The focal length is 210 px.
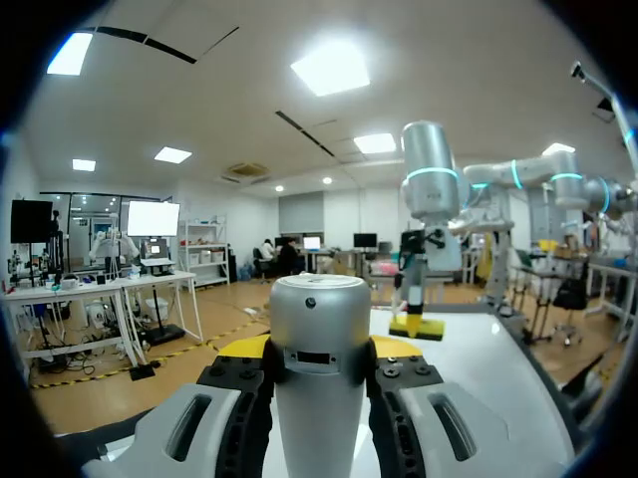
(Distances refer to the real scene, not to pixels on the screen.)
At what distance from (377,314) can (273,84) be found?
2.26 meters

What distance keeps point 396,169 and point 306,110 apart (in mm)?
2579

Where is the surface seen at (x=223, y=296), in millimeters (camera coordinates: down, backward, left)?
(956, -3644, 1913)

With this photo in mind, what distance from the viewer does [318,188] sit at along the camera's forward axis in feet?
17.90

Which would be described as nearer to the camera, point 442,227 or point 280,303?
point 280,303

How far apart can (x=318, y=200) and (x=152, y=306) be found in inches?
181.79

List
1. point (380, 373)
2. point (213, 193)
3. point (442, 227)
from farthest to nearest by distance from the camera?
1. point (213, 193)
2. point (442, 227)
3. point (380, 373)

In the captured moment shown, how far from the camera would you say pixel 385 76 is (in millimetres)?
1542

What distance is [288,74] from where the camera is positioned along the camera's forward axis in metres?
1.54

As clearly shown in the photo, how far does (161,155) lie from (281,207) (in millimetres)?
3764

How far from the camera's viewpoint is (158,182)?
3853mm

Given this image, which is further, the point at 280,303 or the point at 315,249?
the point at 315,249

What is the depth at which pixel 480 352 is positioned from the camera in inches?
14.11

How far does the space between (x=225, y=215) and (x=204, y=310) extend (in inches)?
109.37

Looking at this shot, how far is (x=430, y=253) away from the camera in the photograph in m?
0.31

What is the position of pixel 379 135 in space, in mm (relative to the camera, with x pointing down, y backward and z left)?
(-1687, -2835, -844)

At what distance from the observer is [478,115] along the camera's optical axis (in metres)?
1.80

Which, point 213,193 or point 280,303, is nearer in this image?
point 280,303

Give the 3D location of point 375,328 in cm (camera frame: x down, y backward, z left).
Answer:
(25.1, -60.1, -15.7)

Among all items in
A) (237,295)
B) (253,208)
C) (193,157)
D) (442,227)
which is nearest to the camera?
(442,227)

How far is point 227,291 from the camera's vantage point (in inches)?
159.46

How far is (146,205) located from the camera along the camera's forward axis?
61.10 inches

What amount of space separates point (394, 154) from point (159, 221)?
3867 mm
